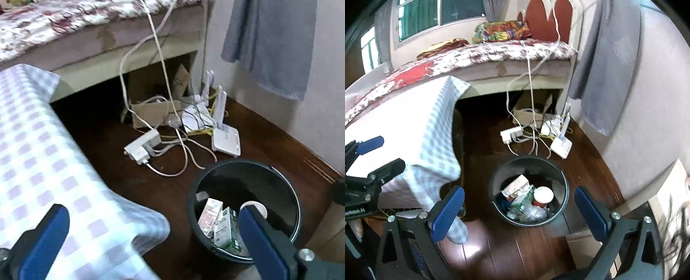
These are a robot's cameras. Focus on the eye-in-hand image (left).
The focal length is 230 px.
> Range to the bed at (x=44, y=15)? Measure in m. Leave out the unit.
0.504
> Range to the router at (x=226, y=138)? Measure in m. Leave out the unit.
0.854
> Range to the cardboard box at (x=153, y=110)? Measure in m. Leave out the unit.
0.885
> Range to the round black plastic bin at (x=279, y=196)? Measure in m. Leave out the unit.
0.485
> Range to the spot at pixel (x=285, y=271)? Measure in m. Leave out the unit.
0.066
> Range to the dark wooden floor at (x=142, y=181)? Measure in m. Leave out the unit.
0.742
